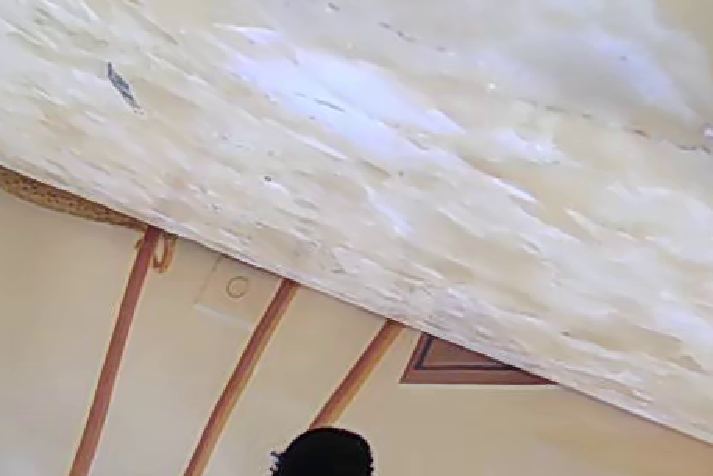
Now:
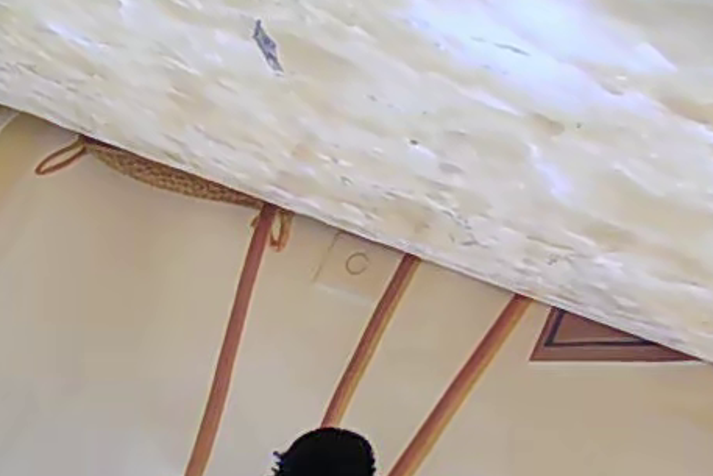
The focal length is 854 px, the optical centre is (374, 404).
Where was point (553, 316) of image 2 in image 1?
[422, 340]
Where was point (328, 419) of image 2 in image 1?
[221, 432]
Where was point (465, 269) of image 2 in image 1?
[341, 294]
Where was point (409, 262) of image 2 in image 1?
[287, 287]
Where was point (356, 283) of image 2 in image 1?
[236, 305]
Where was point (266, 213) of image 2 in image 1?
[150, 235]
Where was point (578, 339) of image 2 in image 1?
[445, 363]
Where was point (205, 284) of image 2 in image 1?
[88, 304]
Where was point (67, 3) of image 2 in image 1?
out of view
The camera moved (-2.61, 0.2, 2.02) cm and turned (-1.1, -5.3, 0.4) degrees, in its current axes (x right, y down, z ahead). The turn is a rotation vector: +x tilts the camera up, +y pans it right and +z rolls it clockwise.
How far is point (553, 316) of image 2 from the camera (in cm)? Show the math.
Same point in image 1: (422, 340)
Lens distortion: small
Without the rotation = (422, 340) rotated by (1.1, 5.3, -0.4) degrees = (502, 322)
Disparity in x = 502 - 553 = -51 px
Pixels from centre = 502 - 374 = 128 px
Depth = (focal length × move right - pixels from centre × move ahead) / disparity = (854 × (-2.61) - 128 × 2.02) / (-51) = (-2228.94 - 258.56) / (-51) = -2487.5 / (-51) = 48.8 cm
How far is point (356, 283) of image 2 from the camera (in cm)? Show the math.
Same point in image 1: (236, 305)
Lens distortion: small
Without the rotation = (236, 305) rotated by (1.1, 5.3, -0.4) degrees = (315, 290)
Disparity in x = 315 - 356 = -41 px
Pixels from centre = 315 - 374 = -59 px
Depth = (focal length × move right - pixels from centre × move ahead) / disparity = (854 × (-2.61) - (-59) × 2.02) / (-41) = (-2228.94 - (-119.18)) / (-41) = -2109.76 / (-41) = 51.5 cm
